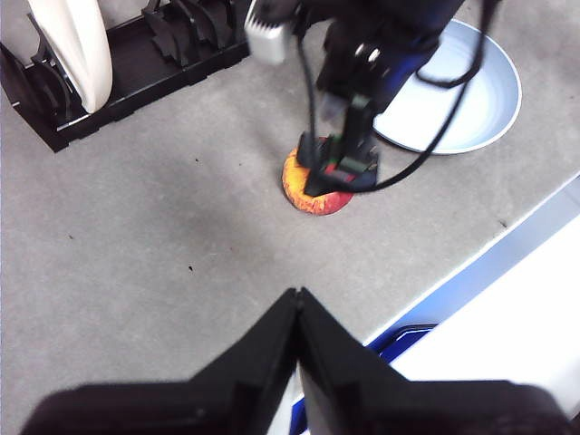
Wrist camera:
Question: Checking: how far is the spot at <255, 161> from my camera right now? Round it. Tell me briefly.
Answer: I'd say 18 inches.

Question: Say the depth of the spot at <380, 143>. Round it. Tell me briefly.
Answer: Its depth is about 18 inches.

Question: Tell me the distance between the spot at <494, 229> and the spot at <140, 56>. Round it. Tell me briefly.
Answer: Somewhere around 18 inches.

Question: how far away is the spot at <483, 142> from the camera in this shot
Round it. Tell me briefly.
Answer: 17 inches.

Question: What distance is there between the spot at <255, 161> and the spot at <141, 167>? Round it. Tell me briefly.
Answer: I get 5 inches.

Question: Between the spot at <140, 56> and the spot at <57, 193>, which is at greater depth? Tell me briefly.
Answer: I think the spot at <140, 56>.

